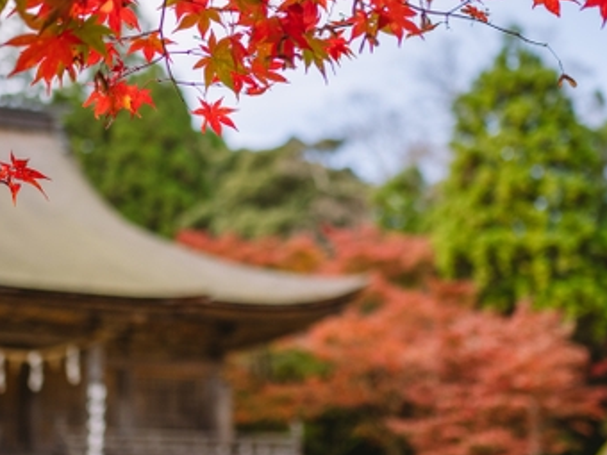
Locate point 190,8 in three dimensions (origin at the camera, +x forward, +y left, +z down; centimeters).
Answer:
(283, 30, -59)

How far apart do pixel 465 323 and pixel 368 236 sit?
15.0 feet

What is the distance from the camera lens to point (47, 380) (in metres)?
17.4

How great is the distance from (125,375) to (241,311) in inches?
90.2

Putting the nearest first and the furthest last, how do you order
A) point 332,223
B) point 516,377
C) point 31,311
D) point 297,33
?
point 297,33
point 31,311
point 516,377
point 332,223

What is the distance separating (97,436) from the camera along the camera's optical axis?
1537 cm

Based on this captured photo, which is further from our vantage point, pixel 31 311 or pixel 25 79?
pixel 25 79

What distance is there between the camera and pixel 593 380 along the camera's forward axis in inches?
931

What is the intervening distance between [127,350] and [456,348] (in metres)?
6.36

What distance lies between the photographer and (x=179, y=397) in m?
18.5

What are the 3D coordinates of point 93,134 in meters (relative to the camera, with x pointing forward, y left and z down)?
(31.32, 6.22, -2.75)

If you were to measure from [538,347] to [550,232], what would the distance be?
13.4 feet

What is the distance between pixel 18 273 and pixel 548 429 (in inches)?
432

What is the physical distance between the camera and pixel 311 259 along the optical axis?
24809 millimetres

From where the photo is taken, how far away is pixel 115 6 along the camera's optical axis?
111 inches

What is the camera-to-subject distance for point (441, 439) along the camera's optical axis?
19.6 metres

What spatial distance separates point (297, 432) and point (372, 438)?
578 cm

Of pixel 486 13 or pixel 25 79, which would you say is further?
pixel 25 79

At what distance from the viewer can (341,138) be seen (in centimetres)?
3470

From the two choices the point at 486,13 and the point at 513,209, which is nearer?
the point at 486,13

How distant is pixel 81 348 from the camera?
16.5 m

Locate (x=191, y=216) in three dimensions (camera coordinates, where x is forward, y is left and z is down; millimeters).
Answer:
(30073, 3174, -307)

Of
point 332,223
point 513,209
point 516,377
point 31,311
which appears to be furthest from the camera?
point 332,223
